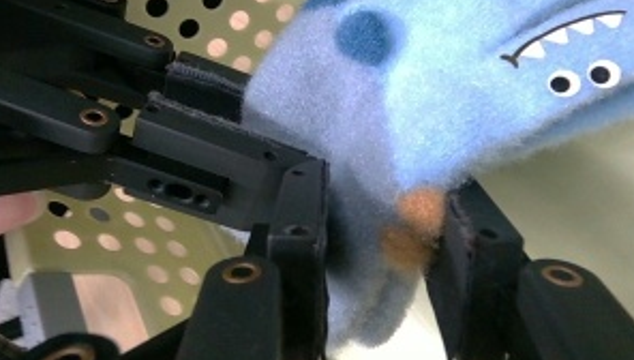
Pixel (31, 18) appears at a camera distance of 5in.
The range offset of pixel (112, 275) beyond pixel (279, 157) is 3in.
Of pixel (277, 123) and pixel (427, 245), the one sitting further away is pixel (277, 123).
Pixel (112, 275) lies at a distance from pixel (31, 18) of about 4in.
